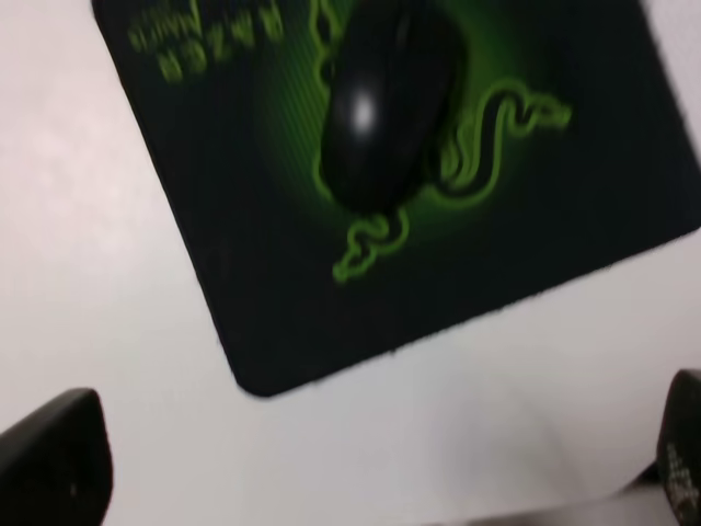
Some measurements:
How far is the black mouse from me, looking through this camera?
0.326 meters
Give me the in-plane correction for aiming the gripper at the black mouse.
right 0.019 meters, then up 0.041 meters
